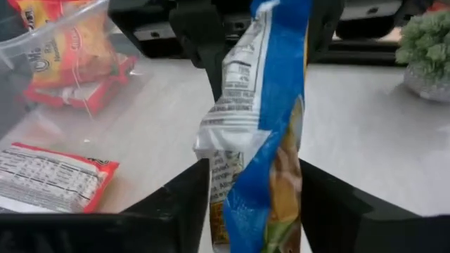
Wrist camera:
Along its own axes, the gripper should go toward the red-and-white packet @ 53,182 by 18.1 centimetres to the left and 7.3 centimetres down.
By my estimate, the red-and-white packet @ 53,182 is 22.3 centimetres from the camera.
